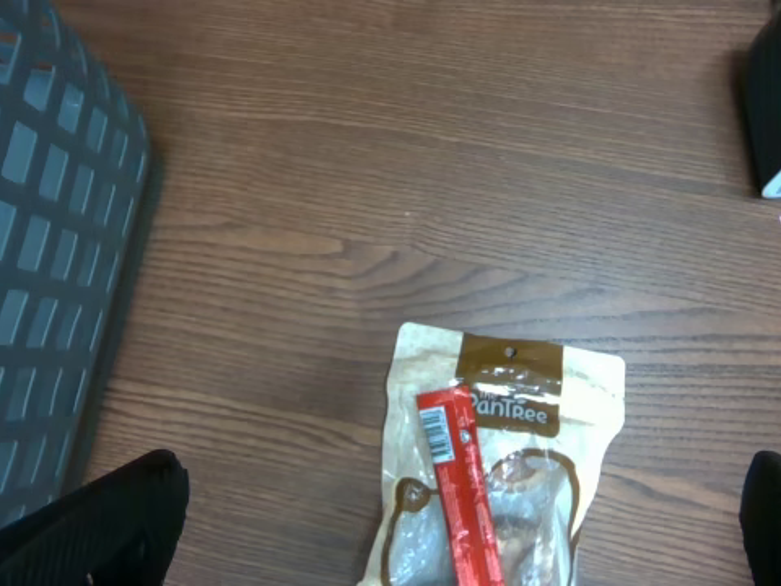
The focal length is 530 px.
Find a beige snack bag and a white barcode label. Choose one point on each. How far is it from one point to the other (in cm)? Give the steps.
Beige snack bag: at (547, 388), depth ≈ 34.6 cm
White barcode label: at (431, 415), depth ≈ 32.7 cm
Gap in the image plane ≈ 7.6 cm
Depth gap = 34.6 - 32.7 = 1.9 cm
Distance = sqrt(gap in the image plane^2 + depth gap^2) = sqrt(7.6^2 + 1.9^2) = 7.8 cm
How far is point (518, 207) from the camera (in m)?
0.385
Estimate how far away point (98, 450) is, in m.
0.351
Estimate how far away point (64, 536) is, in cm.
6.8
